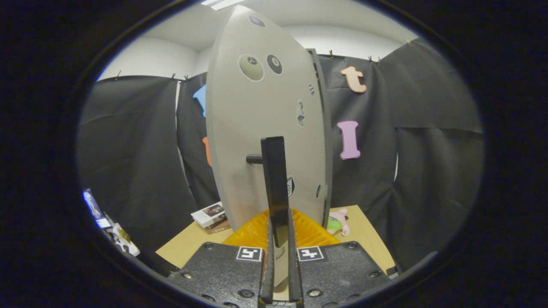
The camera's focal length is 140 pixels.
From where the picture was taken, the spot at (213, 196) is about 103 centimetres away.
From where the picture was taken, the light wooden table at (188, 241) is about 53 centimetres away.
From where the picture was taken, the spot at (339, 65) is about 78 centimetres away.
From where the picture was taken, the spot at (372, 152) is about 84 centimetres away.
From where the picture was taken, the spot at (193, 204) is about 102 centimetres away.
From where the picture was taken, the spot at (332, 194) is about 97 centimetres away.
